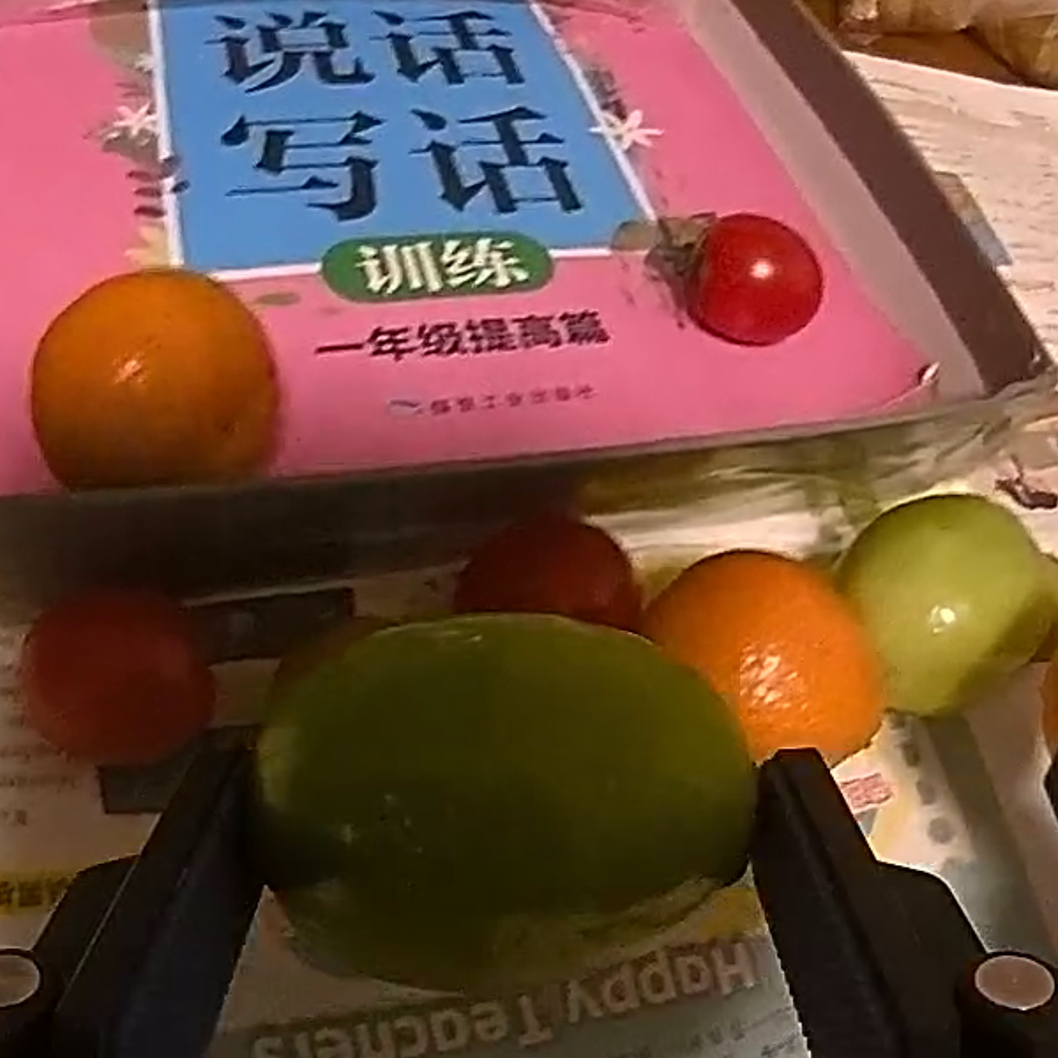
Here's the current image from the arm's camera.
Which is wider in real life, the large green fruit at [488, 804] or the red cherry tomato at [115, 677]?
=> The large green fruit
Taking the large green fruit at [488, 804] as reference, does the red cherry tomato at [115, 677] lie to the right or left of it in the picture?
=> Left
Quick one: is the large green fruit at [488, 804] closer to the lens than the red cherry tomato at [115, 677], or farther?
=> Closer
